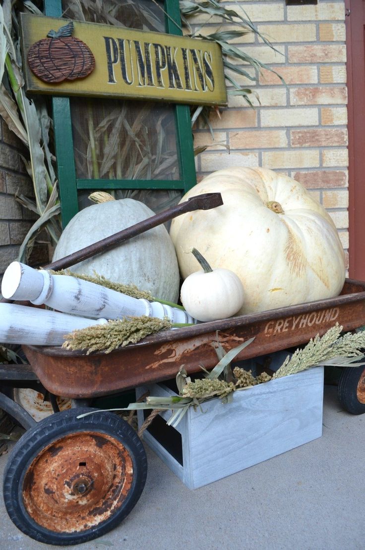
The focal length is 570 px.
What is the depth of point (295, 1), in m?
1.850
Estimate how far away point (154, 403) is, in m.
1.109
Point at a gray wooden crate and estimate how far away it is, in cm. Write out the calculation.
Position in the image: (237, 427)
Opposite edges: (156, 452), (322, 401)
Apparent size = sqrt((322 - 156)^2 + (452 - 401)^2) = 174 px
True size ≈ 38.1 cm
Depth = focal length * true size / apparent size = 570 * 38.1 / 174 = 124.8 cm
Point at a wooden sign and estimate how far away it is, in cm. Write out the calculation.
Position in the image: (120, 63)
Opposite edges: (23, 50), (222, 76)
Apparent size = sqrt((222 - 23)^2 + (76 - 50)^2) = 201 px
True size ≈ 55.4 cm
Depth = focal length * true size / apparent size = 570 * 55.4 / 201 = 157.1 cm
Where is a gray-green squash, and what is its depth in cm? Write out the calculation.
Position in the image: (128, 256)
Opposite edges: (72, 219), (178, 277)
Apparent size = sqrt((178 - 72)^2 + (277 - 219)^2) = 121 px
True size ≈ 27.8 cm
Depth = focal length * true size / apparent size = 570 * 27.8 / 121 = 131.0 cm
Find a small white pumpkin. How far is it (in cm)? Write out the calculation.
Position in the image: (212, 292)
Opposite edges: (186, 277), (240, 308)
Apparent size = sqrt((240 - 186)^2 + (308 - 277)^2) = 62 px
True size ≈ 12.9 cm
Depth = focal length * true size / apparent size = 570 * 12.9 / 62 = 118.6 cm
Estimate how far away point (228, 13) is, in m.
1.754
